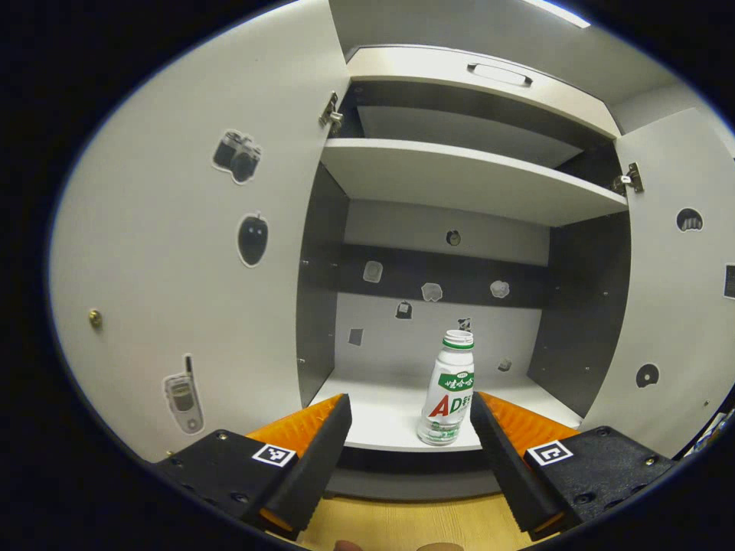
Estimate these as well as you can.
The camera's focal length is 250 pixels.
Input: How far is the white bottle located at (449,389) from where the picture was taken?
A. 52 cm B. 36 cm C. 74 cm D. 25 cm
Output: D. 25 cm
Input: Of the point at (421,343) and the point at (368,408), which lies nearer to the camera?
A. the point at (421,343) B. the point at (368,408)
Output: B. the point at (368,408)
Input: Which is the more faraway one, the point at (483,197) or the point at (402,370)?
A. the point at (483,197) B. the point at (402,370)
Output: B. the point at (402,370)
Input: What's the distance between the point at (402,370) and the white bottle located at (449,389)?
A. 57 cm B. 29 cm C. 15 cm
Output: B. 29 cm
Input: I need the actual distance from the point at (518,376) to the point at (408,265), not the on-screen one.
A. 235 cm B. 76 cm C. 43 cm D. 134 cm
Output: C. 43 cm
